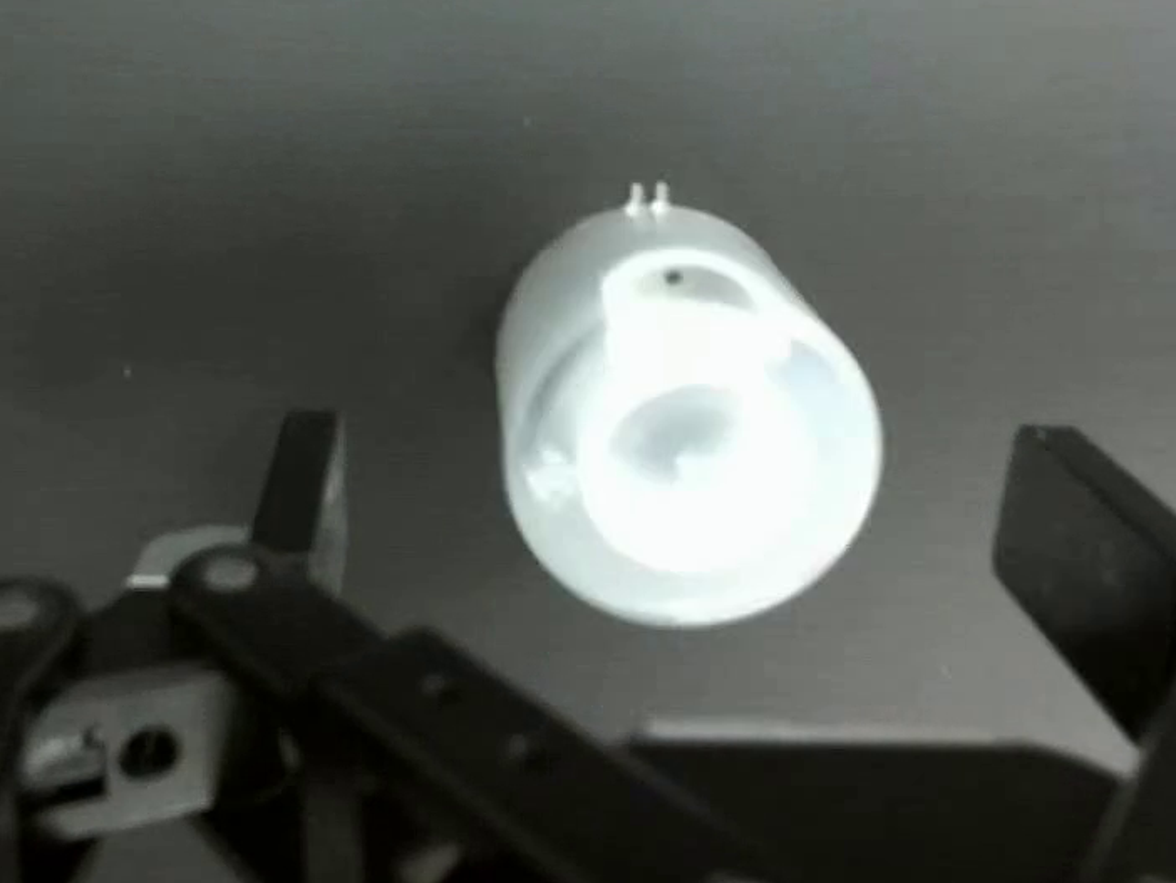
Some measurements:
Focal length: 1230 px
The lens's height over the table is 23 centimetres.
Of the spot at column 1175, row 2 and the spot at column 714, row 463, the spot at column 1175, row 2 is lower.
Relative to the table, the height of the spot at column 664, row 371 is 6 centimetres.
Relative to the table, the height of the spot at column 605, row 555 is 6 centimetres.
